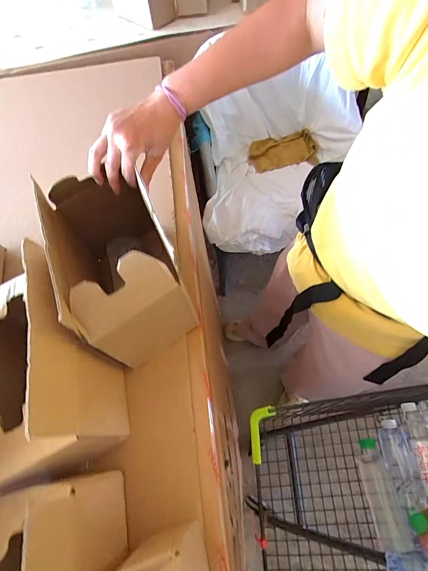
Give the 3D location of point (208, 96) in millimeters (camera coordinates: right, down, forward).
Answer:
(-7, -237, 384)

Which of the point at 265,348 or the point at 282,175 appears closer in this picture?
the point at 282,175

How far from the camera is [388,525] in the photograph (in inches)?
25.91

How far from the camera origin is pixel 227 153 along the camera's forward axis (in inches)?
42.22

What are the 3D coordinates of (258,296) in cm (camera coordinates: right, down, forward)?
(20.4, 4.9, 141.0)

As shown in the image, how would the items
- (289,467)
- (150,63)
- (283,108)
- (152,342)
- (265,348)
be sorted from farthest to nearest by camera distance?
(265,348) > (283,108) > (150,63) > (289,467) > (152,342)

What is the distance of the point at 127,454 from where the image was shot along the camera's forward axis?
44.2 centimetres

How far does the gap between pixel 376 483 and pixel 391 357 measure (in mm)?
391

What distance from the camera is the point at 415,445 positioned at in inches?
27.72

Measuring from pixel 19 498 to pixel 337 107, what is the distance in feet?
4.05

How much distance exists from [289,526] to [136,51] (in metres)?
1.32

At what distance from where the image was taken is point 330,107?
1.04 meters

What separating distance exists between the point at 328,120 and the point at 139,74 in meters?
0.63

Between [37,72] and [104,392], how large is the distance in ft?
3.10

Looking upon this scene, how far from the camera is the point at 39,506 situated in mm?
309

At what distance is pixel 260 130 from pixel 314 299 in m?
0.84

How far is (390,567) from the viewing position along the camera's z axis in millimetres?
627

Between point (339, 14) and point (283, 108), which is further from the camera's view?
point (283, 108)

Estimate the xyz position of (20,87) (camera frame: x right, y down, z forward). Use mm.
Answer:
(-567, -579, 898)

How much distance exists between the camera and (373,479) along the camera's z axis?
694 mm

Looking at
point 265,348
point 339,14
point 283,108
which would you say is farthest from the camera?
point 265,348

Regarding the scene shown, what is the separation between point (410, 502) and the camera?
663 millimetres

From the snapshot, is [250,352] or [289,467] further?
[250,352]
